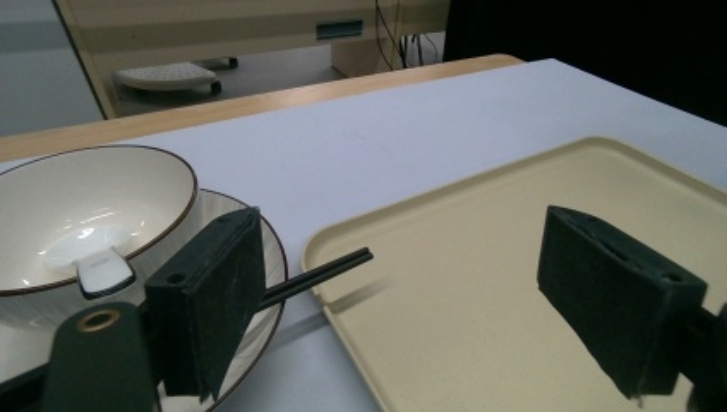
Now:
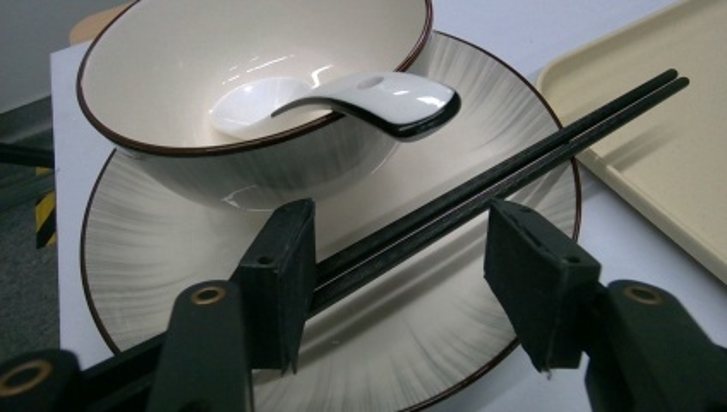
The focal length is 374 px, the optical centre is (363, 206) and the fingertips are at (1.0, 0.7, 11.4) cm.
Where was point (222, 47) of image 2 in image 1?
[63, 205]
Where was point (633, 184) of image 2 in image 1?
[340, 327]
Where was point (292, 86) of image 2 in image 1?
[117, 233]
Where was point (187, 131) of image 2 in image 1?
[20, 269]
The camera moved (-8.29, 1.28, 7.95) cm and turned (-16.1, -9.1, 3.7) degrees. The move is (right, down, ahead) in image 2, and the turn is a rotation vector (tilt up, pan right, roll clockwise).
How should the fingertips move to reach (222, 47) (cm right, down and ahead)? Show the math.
Match in image 1: (63, 205)
Lens distortion: small
With the camera's turn undone = (63, 205) rotated by (16.1, 9.1, -3.7) degrees = (140, 119)
Parallax in x = 140 - 222 = -82 px
Pixels from centre = 140 - 363 = -223 px
Depth = (focal length * move right - pixels from centre * move ahead) / parallax = (374 * (-8.29) - (-223) * 7.95) / (-82) = (-3100.46 - (-1772.85)) / (-82) = -1327.61 / (-82) = 16.2 cm
Right of the camera = (x - centre x) * depth / focal length = (222 - 363) * 16.2 / 374 = -6.1 cm
Down from the camera = (y - centre y) * depth / focal length = (47 - 206) * 16.2 / 374 = -6.9 cm
Offset = (right, down, depth) - fingertips = (-6.1, -6.9, 16.2) - (1.0, 0.7, 11.4) = (-7.1, -7.6, 4.8) cm
Between the fingers? no
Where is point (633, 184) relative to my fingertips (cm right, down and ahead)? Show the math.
Match in image 1: (340, 327)
Lens distortion: small
With the camera's turn undone = (340, 327) rotated by (16.1, 9.1, -3.7) degrees = (404, 217)
Parallax in x = 404 - 633 = -229 px
Pixels from centre = 404 - 363 = 41 px
Depth = (focal length * move right - pixels from centre * move ahead) / parallax = (374 * (-8.29) - 41 * 7.95) / (-229) = (-3100.46 - 325.95) / (-229) = -3426.41 / (-229) = 15.0 cm
Right of the camera: about 11.0 cm
Down from the camera: about -0.9 cm
Offset = (right, down, depth) - fingertips = (11.0, -0.9, 15.0) - (1.0, 0.7, 11.4) = (10.0, -1.6, 3.6) cm
Between the fingers? no
